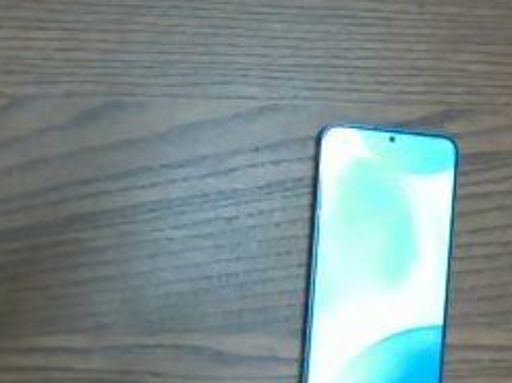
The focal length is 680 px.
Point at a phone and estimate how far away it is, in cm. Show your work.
Pixel: (384, 205)
Opposite edges: (311, 275), (449, 284)
Size in pixels = sqrt((449 - 311)^2 + (284 - 275)^2) = 138 px
Physical size: about 7.5 cm
Depth = focal length * physical size / size in pixels = 680 * 7.5 / 138 = 37.0 cm
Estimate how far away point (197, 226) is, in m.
0.347
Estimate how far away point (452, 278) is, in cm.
36.7
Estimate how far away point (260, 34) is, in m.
0.351
